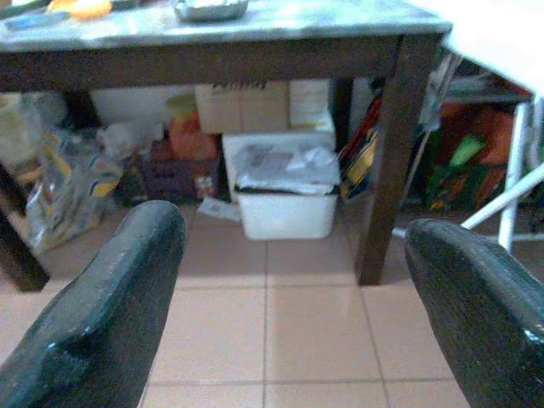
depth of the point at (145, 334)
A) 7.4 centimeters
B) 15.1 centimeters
A
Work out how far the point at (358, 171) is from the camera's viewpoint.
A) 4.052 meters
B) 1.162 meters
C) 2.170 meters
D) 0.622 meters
B
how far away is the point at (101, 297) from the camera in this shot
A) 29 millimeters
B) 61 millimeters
B
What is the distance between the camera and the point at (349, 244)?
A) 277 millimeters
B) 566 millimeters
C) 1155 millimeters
C
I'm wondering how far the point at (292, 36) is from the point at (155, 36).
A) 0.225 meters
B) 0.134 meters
A
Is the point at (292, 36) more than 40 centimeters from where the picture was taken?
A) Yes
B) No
A
